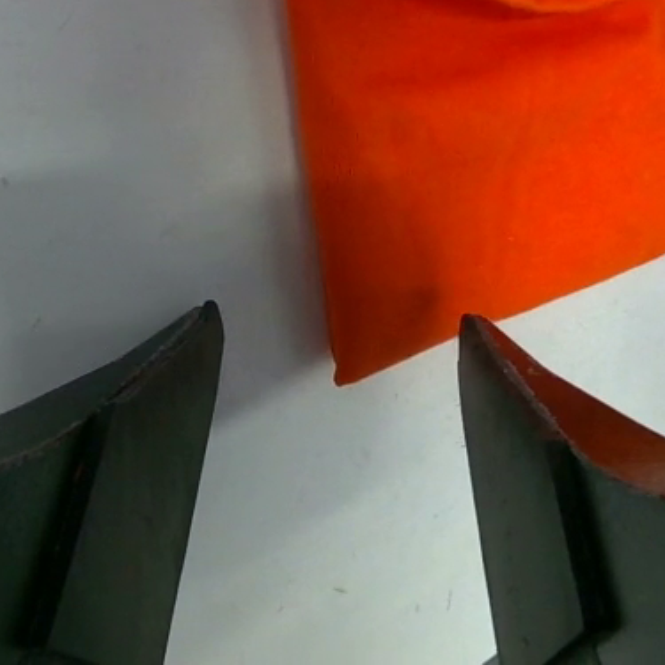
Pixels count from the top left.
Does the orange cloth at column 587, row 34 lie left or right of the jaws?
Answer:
Right
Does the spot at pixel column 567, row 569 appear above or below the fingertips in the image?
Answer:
Below
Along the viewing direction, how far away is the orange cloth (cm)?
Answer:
About 17.8 cm
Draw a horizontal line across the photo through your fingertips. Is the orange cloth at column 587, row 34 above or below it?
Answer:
Above
